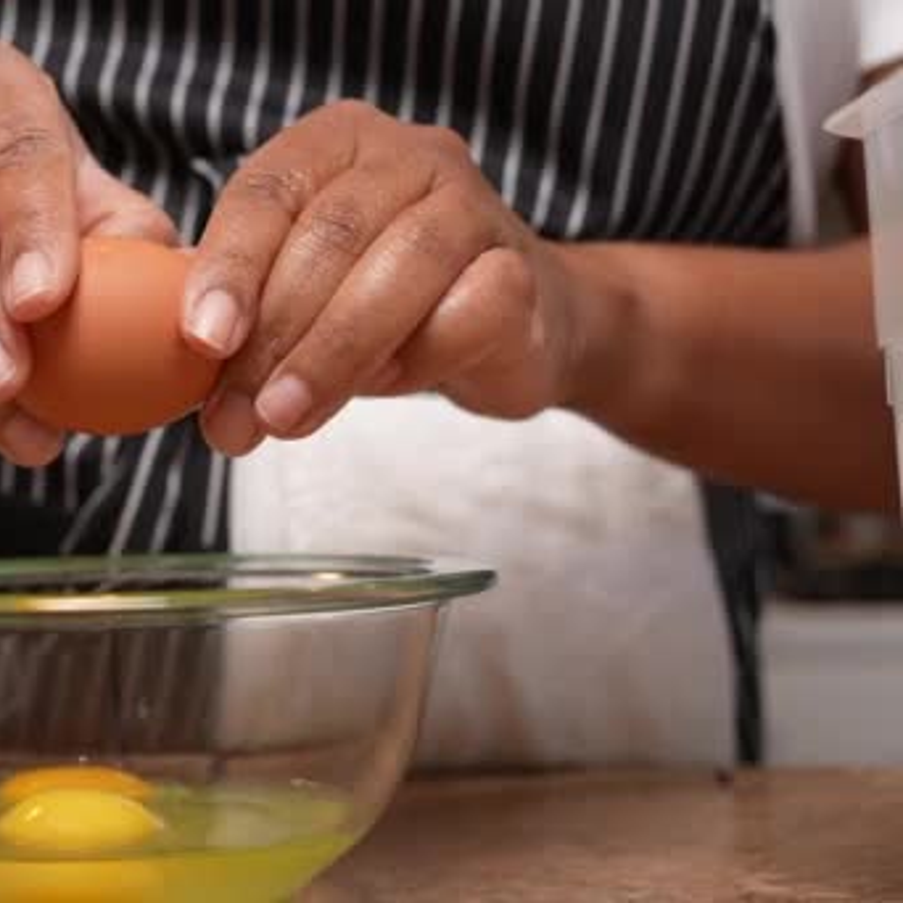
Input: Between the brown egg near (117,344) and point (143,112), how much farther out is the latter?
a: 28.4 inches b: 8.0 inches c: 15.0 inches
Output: b
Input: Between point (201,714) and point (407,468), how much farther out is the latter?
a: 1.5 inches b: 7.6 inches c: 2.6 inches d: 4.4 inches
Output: b
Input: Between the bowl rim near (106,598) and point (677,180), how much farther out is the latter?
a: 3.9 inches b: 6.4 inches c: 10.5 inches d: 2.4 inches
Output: c
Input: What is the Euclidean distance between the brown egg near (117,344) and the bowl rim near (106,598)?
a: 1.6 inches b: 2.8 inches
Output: b
